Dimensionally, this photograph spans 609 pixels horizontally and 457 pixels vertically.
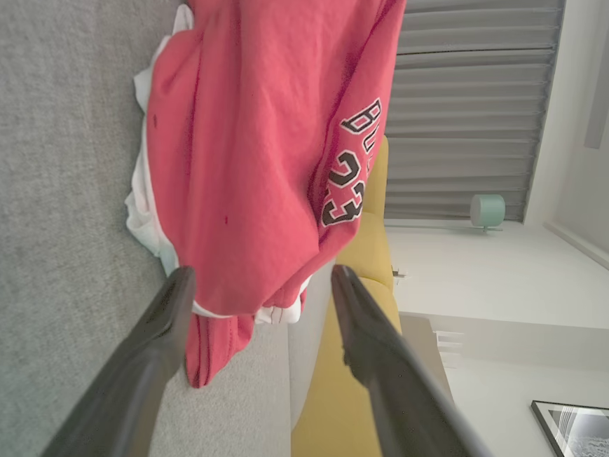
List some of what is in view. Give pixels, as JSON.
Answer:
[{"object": "garment", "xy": [248, 160]}]

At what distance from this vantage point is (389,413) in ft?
0.219

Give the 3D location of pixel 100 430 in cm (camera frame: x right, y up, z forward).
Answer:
(-3.4, -3.4, 5.0)

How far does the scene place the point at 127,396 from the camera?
5.7 centimetres

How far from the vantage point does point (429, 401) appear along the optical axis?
63 millimetres

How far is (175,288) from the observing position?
0.089 metres

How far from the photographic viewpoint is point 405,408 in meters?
0.064

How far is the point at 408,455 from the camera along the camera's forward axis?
0.059 m

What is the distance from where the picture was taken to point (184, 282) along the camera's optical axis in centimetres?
9.2

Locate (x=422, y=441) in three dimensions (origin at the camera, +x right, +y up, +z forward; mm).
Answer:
(20, -36, 58)

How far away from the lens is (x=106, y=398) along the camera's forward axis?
55 mm
